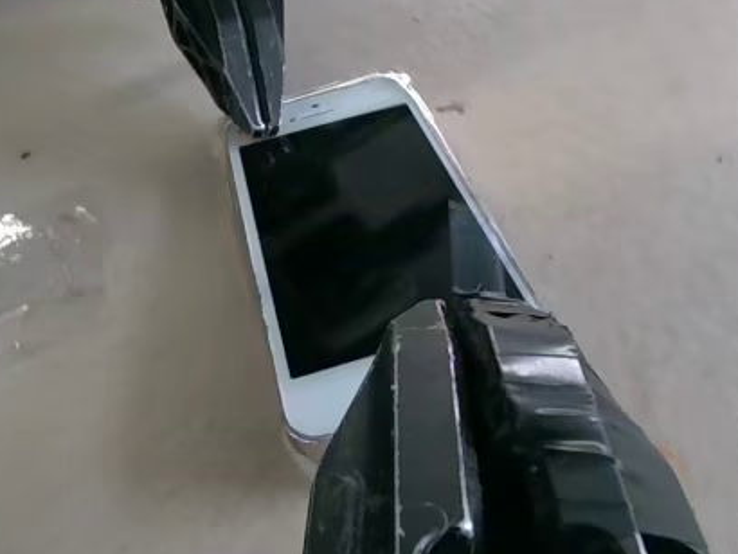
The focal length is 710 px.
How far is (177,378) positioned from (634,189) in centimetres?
12.7

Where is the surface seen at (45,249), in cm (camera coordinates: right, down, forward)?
(-9.3, -0.8, 20.6)

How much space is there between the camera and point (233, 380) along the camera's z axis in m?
0.166

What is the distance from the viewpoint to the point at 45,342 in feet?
0.603

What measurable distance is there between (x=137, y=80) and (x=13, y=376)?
4.66 inches

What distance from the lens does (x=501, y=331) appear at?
0.252 feet

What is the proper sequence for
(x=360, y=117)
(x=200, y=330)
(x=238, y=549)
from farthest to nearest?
(x=360, y=117)
(x=200, y=330)
(x=238, y=549)

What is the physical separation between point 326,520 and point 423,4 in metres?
0.227

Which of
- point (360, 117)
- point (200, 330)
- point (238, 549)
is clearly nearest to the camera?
point (238, 549)

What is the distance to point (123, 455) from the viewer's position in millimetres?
158

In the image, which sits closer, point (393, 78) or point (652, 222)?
point (652, 222)

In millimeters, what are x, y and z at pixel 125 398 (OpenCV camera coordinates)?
(-57, 28, 168)

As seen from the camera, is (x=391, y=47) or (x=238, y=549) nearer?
(x=238, y=549)

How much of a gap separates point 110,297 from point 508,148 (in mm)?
118

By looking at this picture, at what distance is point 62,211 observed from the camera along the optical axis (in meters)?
0.215

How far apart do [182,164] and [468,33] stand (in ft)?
0.345

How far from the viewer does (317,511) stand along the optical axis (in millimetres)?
63

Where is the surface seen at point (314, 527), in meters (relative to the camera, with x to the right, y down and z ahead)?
(-0.005, 0.022, 0.062)

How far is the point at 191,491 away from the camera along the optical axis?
5.92 inches

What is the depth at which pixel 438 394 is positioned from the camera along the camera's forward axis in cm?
6.9

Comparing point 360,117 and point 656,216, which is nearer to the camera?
point 656,216

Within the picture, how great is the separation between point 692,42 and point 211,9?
0.486ft

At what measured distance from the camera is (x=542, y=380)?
6.9 cm
